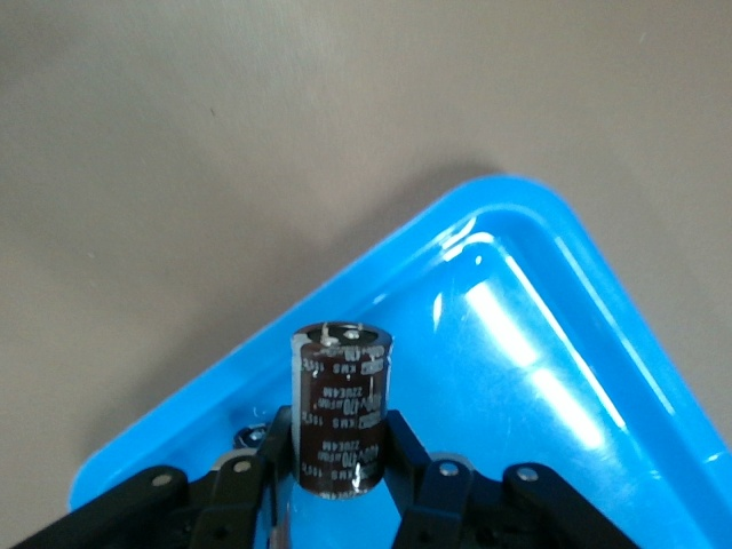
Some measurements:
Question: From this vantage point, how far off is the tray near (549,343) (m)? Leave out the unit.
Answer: 0.211

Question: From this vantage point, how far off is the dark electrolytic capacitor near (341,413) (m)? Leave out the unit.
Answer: 0.124

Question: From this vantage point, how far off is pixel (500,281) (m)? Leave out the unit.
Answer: 0.206

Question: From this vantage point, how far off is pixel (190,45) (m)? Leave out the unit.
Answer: 0.196

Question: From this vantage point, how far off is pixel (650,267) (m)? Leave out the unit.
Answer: 0.209

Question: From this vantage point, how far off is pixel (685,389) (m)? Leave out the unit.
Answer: 0.182

